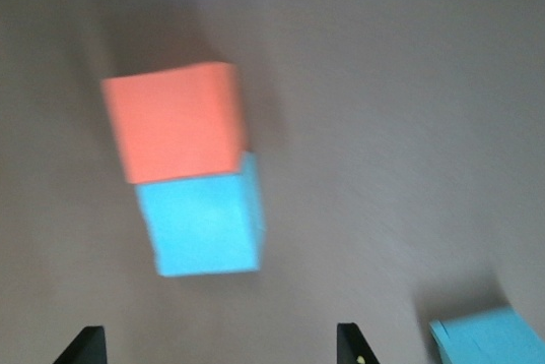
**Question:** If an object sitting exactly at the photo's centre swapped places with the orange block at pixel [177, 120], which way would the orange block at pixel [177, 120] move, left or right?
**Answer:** right

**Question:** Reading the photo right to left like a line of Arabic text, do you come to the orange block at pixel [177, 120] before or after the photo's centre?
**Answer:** after

